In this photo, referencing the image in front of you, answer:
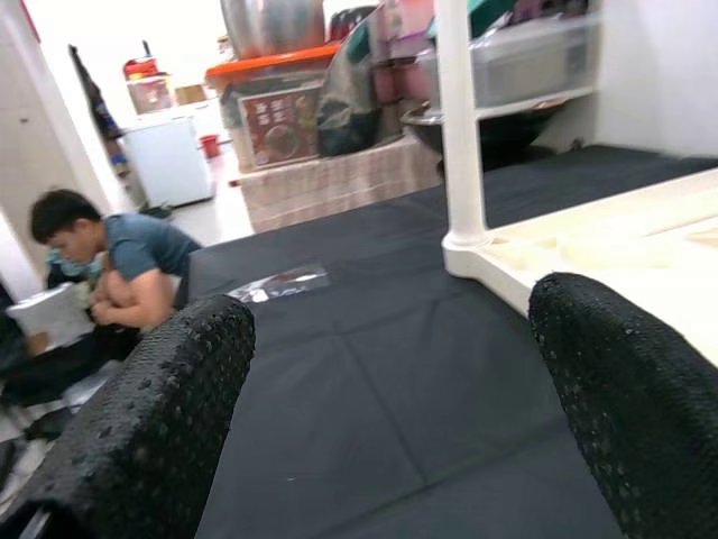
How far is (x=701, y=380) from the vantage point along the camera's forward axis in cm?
6.2

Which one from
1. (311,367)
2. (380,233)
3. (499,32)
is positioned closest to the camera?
(311,367)

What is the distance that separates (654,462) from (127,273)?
144.9 cm

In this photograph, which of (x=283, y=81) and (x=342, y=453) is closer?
(x=342, y=453)

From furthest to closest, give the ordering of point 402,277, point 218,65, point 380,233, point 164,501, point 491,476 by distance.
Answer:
point 218,65
point 380,233
point 402,277
point 491,476
point 164,501

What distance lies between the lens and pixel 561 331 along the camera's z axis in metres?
0.089

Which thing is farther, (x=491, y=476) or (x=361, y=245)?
(x=361, y=245)

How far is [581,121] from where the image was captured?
96.4 cm

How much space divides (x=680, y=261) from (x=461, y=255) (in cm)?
20.0

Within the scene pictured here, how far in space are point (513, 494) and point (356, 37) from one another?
3.515ft

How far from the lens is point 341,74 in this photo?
109.8 cm

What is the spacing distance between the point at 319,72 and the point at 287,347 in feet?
2.824

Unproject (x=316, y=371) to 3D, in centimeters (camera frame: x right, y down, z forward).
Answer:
(-3.8, 8.8, 38.4)

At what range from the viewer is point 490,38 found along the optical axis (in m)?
0.834

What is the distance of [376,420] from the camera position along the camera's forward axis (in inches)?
12.68

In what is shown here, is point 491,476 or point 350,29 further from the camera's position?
point 350,29

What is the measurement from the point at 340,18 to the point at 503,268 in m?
0.969

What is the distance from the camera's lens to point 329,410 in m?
0.340

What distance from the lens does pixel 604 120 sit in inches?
36.01

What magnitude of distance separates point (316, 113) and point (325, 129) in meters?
0.043

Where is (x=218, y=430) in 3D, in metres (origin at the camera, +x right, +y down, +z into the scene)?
(-0.025, 0.028, 0.079)

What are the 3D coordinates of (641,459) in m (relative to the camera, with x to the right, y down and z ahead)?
(0.041, 0.028, 0.066)

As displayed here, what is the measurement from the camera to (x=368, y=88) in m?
1.146
